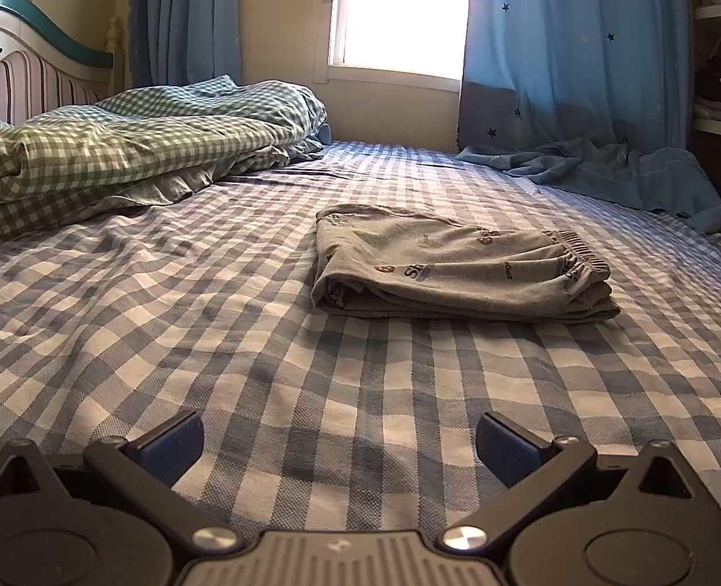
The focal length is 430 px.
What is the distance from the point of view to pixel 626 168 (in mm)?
1248

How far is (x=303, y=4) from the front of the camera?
1294 mm

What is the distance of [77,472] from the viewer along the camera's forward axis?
0.071 meters

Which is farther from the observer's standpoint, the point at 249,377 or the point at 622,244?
the point at 622,244

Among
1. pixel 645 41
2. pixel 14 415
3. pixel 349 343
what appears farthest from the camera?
pixel 645 41

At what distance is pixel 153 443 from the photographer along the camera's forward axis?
3.89 inches

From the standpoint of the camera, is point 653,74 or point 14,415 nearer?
point 14,415

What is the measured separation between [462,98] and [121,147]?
118.5 centimetres

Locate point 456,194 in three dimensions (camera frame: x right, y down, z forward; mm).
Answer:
(184, -190, 791)

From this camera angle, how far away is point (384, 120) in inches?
57.35

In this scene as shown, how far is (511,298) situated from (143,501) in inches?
11.92

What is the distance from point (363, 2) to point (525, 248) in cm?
139.9

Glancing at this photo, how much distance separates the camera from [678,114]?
45.56 inches

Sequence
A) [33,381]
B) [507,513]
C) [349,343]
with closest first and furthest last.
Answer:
[507,513]
[33,381]
[349,343]

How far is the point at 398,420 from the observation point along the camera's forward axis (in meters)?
0.213

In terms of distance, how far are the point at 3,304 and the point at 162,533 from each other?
1.143 feet

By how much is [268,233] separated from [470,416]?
339 millimetres

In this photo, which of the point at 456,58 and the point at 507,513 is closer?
the point at 507,513

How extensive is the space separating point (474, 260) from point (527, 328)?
9.4cm

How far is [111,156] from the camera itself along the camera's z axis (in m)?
0.495

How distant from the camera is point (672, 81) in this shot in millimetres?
1135

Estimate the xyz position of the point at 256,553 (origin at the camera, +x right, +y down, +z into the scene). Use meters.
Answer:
(-0.015, 0.039, 0.054)

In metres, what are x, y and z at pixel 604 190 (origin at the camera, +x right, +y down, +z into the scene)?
(0.756, -0.323, 1.139)
